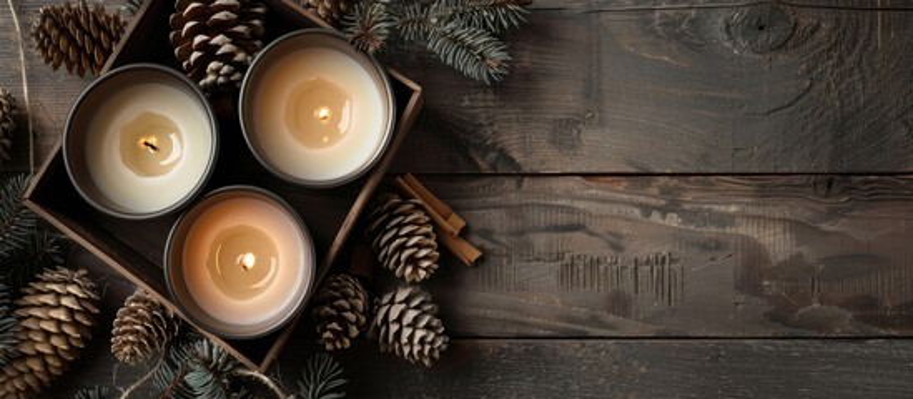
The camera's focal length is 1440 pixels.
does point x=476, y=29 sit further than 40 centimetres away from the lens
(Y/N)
Y

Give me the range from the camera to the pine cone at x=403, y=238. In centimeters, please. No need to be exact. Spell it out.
seventy-seven centimetres

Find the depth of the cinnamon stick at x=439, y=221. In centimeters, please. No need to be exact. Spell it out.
seventy-eight centimetres

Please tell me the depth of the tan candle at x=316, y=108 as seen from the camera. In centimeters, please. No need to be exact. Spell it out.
seventy-seven centimetres

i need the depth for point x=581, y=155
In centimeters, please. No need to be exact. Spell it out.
seventy-nine centimetres

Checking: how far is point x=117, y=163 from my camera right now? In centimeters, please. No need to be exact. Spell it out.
seventy-seven centimetres

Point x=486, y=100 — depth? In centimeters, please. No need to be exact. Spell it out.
seventy-nine centimetres

